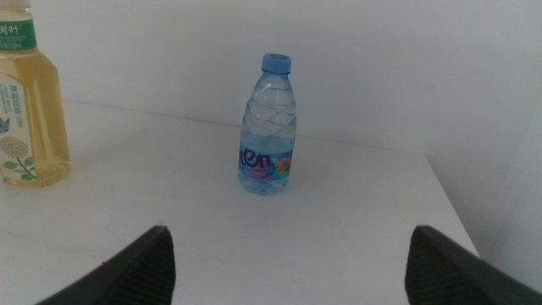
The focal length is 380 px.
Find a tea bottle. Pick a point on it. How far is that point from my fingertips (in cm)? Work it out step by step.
Where the fingertips would meet: at (292, 254), depth ≈ 11.9 cm
Tea bottle: at (25, 101), depth ≈ 38.0 cm
Ahead = object depth − fingertip depth = 38.0 − 11.9 = 26.1 cm
Right of the fingertips ≈ -24.9 cm
Down from the fingertips ≈ -8.2 cm
Distance = √(ahead² + right² + down²) = √(26.1² + (-24.9)² + (-8.2)²) = 37.0 cm
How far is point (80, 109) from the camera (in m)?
0.620
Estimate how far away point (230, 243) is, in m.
0.389
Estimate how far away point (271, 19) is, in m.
0.575
